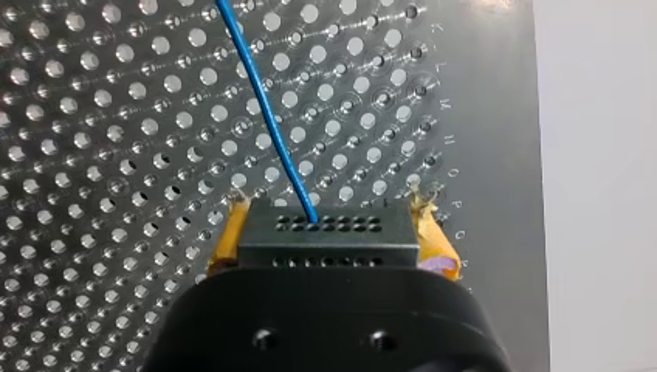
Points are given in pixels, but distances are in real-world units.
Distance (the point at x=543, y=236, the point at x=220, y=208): 8.4 inches
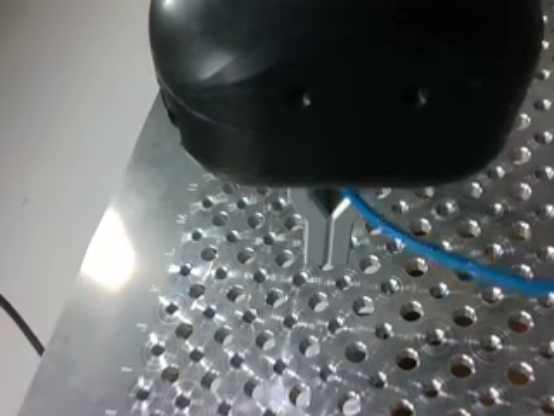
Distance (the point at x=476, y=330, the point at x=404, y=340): 1.1 inches
